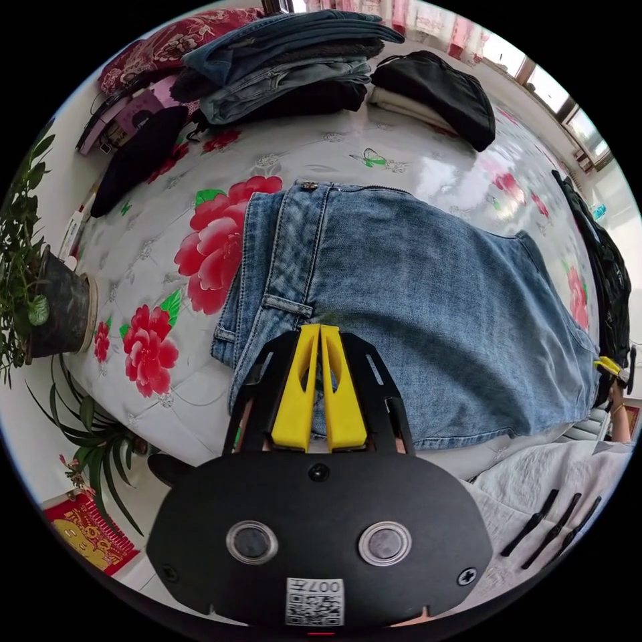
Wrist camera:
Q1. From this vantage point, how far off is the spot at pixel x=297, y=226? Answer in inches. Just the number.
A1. 6.3

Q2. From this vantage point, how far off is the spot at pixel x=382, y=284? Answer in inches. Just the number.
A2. 6.6

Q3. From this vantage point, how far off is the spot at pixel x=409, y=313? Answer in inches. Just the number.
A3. 6.4

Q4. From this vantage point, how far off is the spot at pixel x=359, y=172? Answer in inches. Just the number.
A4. 8.4

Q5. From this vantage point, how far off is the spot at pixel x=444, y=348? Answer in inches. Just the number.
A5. 6.3

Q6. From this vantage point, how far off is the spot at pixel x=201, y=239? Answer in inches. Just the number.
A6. 8.2

